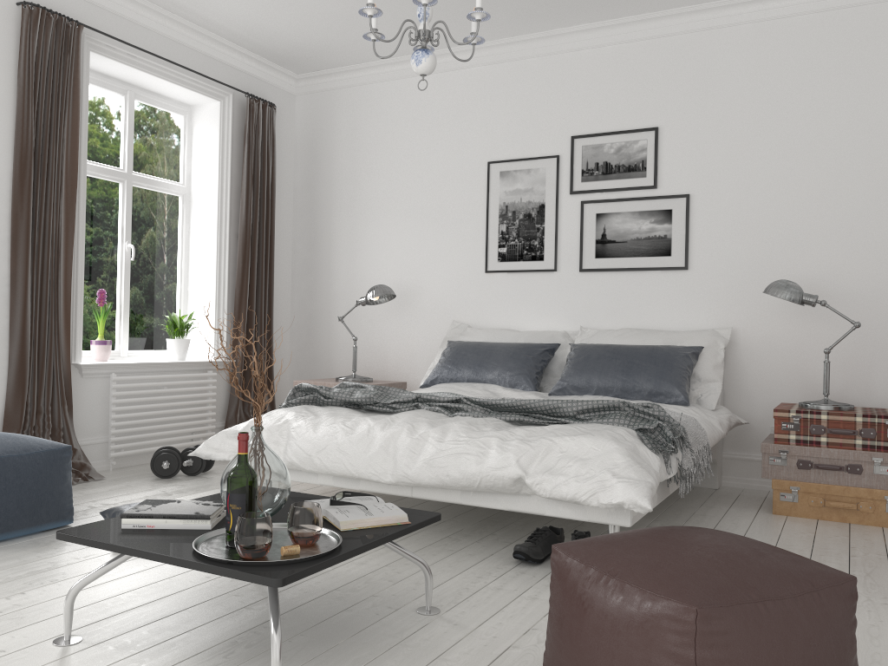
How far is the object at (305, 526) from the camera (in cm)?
210.8
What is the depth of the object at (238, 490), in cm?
207.9
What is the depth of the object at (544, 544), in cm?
306.5
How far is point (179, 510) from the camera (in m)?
2.321
